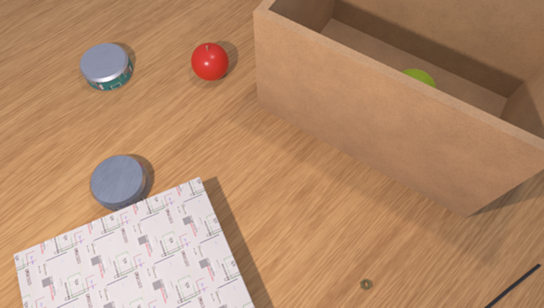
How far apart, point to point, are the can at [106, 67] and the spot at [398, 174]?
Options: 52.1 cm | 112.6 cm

52.1 cm

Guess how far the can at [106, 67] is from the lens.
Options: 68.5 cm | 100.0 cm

68.5 cm

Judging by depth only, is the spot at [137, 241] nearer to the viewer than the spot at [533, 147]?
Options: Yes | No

No

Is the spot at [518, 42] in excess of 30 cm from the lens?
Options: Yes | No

Yes

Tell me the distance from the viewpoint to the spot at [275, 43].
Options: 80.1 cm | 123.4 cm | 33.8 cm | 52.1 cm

52.1 cm

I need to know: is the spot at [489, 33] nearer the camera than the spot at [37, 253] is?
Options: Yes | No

No

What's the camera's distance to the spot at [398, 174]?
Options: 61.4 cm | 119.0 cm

61.4 cm

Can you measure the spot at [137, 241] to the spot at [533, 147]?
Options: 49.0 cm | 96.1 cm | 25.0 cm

49.0 cm

